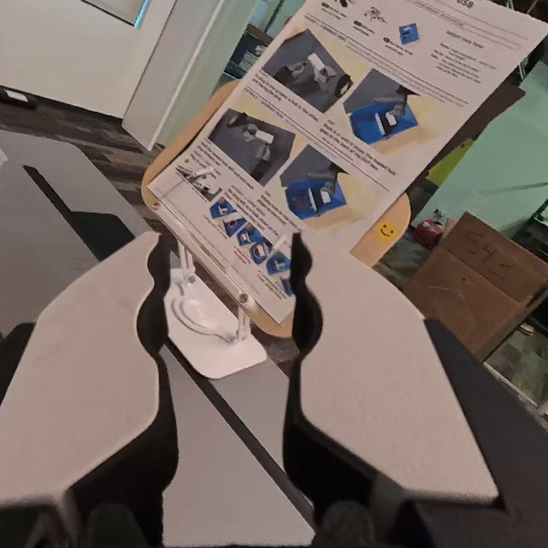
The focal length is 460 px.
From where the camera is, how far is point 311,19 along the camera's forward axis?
61.7 cm

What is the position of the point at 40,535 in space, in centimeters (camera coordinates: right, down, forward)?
(-3.0, 3.3, 5.8)

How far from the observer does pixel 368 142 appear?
561 mm

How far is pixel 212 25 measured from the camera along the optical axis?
3.510 meters

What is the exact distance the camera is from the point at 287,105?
24.01 inches

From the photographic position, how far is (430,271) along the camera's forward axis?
2.817 metres

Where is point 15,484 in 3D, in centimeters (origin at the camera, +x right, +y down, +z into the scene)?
(-3.6, 2.9, 6.2)

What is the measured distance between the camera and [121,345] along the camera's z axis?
0.281 feet

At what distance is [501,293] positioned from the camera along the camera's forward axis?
2624 millimetres

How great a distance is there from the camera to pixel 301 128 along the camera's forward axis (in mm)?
598

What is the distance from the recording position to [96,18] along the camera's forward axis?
304.9cm

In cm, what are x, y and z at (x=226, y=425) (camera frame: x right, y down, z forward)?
(-6.3, 18.6, 57.9)
